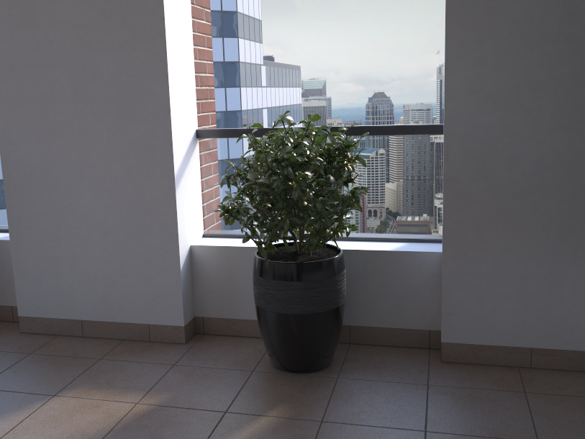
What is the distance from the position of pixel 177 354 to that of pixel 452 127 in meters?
1.73

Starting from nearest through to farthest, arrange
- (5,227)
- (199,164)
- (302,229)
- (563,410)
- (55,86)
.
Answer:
1. (563,410)
2. (302,229)
3. (55,86)
4. (199,164)
5. (5,227)

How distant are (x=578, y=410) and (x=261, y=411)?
1266 mm

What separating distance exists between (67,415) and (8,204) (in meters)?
1.34

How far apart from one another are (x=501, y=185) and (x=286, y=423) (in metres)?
1.38

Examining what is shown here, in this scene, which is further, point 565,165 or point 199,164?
point 199,164

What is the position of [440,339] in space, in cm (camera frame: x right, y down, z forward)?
(73, 59, 319)

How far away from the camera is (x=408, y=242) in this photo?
3.31 m

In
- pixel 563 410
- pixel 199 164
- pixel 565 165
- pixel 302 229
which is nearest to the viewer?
pixel 563 410

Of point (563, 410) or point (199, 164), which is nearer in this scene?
point (563, 410)

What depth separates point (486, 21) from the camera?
2717mm

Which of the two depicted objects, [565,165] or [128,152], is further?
[128,152]

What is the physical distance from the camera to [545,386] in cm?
278

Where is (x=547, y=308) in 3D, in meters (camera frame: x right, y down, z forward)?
(1.14, 0.40, 2.90)

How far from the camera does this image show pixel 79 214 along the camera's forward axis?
11.0 ft

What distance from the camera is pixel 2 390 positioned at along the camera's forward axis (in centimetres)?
287

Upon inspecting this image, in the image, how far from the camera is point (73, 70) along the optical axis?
319cm

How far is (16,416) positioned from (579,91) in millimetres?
2707

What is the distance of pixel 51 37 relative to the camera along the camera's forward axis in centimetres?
318

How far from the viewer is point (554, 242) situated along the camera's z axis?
283cm

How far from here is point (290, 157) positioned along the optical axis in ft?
8.37

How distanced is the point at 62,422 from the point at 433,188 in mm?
2025

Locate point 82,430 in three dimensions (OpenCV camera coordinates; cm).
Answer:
(-83, 83, 251)
